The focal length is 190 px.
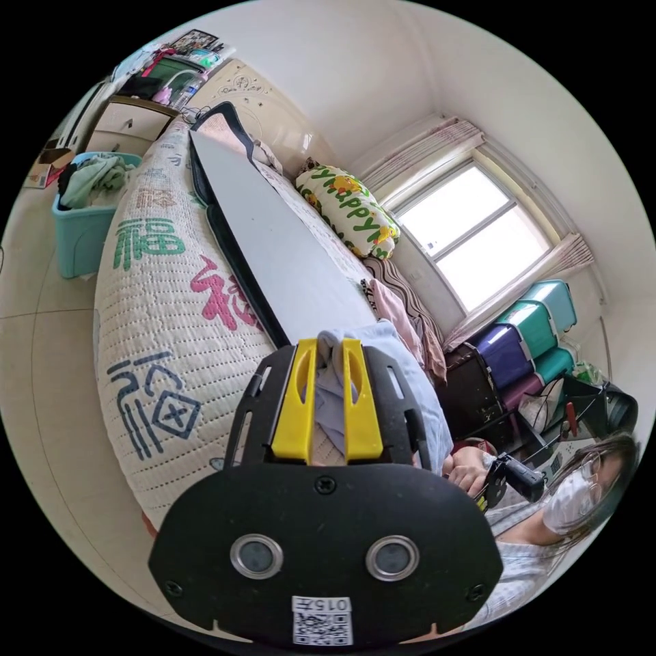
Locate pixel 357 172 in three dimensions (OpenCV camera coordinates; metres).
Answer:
(0.352, -2.081, 1.926)

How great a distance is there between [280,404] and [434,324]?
197.0 cm

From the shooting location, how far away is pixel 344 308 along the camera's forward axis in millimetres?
481

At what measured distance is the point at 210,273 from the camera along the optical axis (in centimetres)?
21.8

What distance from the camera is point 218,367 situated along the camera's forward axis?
0.162m

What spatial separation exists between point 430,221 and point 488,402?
208.4cm

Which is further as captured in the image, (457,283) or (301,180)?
(457,283)

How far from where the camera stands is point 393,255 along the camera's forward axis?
2.010 metres

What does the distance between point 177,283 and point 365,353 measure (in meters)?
0.212

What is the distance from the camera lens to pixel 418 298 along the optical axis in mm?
1824

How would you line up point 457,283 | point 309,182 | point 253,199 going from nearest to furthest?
1. point 253,199
2. point 309,182
3. point 457,283

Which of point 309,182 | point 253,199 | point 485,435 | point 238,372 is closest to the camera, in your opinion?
point 238,372

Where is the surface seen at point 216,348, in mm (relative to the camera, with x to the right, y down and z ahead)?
(-114, 14, 172)

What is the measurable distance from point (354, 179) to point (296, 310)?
200.1 centimetres

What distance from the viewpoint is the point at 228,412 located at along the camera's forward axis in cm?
14.4

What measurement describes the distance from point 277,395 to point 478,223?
276.7 centimetres

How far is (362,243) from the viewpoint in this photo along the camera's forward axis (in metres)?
1.570

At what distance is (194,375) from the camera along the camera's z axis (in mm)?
140

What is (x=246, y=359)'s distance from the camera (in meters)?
0.195

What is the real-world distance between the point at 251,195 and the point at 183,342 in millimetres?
553

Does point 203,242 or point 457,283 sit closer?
point 203,242

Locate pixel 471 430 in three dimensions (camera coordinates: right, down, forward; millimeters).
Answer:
(1158, 783, 1210)

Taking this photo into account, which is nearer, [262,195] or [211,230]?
[211,230]
